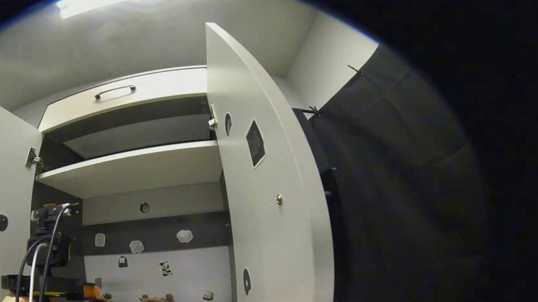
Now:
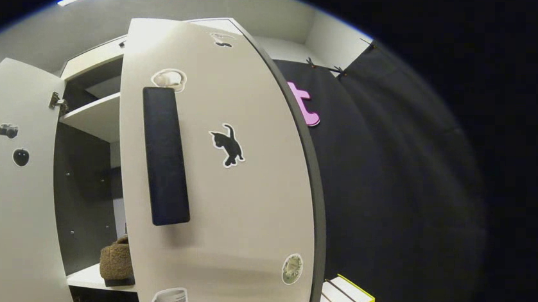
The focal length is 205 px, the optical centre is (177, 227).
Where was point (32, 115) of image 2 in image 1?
[9, 175]
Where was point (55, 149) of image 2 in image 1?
[31, 211]
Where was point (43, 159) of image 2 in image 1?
[21, 224]
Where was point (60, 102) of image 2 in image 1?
[36, 160]
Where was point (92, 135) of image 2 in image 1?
[66, 193]
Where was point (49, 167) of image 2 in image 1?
[26, 231]
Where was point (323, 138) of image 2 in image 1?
hidden
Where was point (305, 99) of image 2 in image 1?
hidden
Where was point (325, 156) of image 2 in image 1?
hidden
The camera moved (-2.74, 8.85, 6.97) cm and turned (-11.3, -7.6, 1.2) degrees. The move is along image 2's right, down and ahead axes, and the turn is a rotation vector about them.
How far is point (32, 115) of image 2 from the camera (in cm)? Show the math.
In image 1: (9, 175)
Lens distortion: too large to triangulate
Estimated depth ≈ 30.9 cm
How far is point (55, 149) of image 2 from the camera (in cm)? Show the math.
In image 1: (31, 211)
Lens distortion: too large to triangulate
Estimated depth ≈ 40.7 cm
